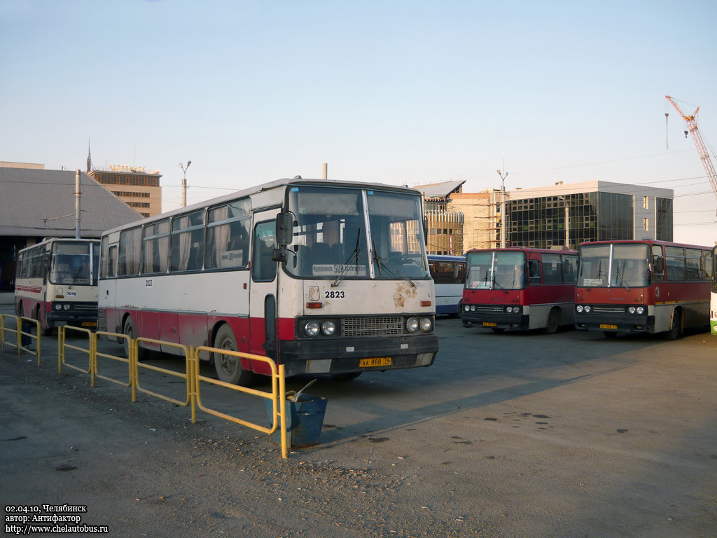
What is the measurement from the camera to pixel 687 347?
1858cm

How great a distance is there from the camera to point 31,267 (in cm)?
2464

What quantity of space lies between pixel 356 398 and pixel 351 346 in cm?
114

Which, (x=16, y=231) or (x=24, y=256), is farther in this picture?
(x=16, y=231)

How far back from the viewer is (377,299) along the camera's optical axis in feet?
33.0

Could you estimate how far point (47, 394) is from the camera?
11.1m

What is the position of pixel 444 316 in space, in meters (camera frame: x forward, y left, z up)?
(35.78, -4.64, -2.53)

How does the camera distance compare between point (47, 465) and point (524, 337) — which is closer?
point (47, 465)

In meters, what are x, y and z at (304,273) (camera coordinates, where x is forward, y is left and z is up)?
(9.69, 0.79, -0.07)

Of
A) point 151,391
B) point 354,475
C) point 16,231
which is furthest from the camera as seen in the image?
point 16,231

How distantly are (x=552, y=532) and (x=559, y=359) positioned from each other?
11.8 m

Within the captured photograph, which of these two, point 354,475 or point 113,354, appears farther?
point 113,354

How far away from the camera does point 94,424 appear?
28.5ft

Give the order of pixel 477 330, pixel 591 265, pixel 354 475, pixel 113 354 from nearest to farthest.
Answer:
pixel 354 475 < pixel 113 354 < pixel 591 265 < pixel 477 330

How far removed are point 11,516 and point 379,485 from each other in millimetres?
2990

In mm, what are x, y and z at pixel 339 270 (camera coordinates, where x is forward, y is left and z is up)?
(9914, 276, -26)

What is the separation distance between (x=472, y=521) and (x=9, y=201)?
60953 millimetres

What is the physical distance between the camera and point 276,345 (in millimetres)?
9727

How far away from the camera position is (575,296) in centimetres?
2047

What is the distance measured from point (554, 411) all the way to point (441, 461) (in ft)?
10.9

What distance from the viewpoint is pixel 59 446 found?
296 inches

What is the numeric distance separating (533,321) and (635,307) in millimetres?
4012

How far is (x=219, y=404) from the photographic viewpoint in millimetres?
10023
